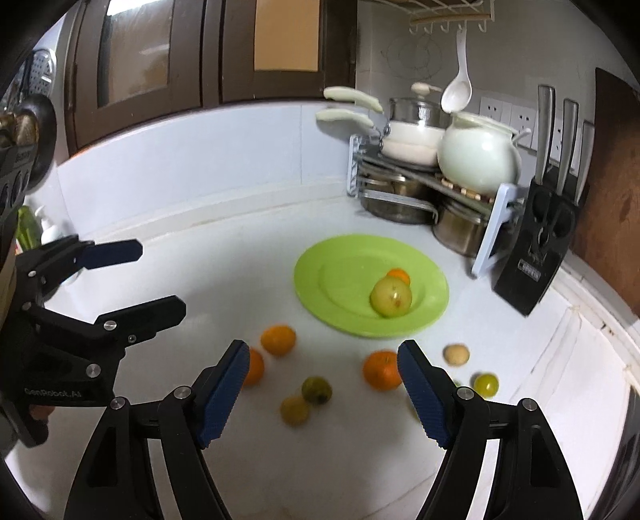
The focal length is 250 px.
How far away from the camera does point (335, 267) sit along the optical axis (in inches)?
14.71

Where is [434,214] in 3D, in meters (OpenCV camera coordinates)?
(0.230, -0.124, 0.466)

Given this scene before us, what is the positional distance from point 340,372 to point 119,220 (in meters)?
0.551

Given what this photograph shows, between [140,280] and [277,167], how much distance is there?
15.02 inches

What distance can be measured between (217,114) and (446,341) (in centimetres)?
56.5

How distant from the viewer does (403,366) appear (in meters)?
0.103

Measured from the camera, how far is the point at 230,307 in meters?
0.308

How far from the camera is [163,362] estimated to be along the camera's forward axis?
0.755ft

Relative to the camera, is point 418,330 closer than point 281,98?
Yes

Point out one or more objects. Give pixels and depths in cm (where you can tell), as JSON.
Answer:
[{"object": "soap bottle", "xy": [47, 228]}, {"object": "green plate", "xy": [336, 288], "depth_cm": 33.7}, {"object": "small tan fruit", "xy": [456, 354], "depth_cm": 22.9}, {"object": "green apple", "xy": [391, 297], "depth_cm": 26.6}, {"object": "dark green fruit", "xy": [315, 390], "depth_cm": 20.0}]

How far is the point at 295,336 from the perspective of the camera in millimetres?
254

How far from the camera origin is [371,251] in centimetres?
40.6

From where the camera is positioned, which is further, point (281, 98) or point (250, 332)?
point (281, 98)

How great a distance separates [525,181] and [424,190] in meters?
0.216

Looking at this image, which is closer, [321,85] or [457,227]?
[457,227]

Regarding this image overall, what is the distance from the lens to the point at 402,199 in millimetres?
456

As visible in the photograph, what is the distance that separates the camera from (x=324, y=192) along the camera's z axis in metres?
0.602

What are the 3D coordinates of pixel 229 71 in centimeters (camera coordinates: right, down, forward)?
(-21.2, -46.0, 38.6)
